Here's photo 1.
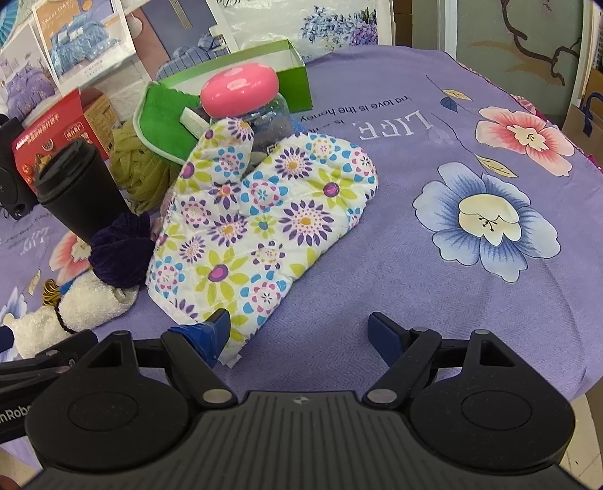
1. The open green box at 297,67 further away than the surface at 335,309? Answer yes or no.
Yes
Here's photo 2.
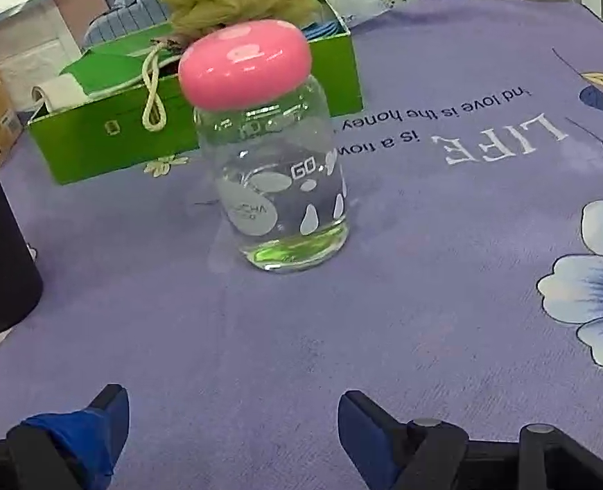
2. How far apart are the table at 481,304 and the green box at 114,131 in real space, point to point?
12.6 inches
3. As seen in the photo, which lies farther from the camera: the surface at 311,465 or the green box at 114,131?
The green box at 114,131
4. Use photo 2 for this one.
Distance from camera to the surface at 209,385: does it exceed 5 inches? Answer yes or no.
Yes
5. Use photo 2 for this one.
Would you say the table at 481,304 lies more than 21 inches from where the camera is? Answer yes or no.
No
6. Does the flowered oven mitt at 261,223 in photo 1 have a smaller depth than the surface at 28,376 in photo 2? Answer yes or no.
Yes
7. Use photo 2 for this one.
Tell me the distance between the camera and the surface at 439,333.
8.9 inches
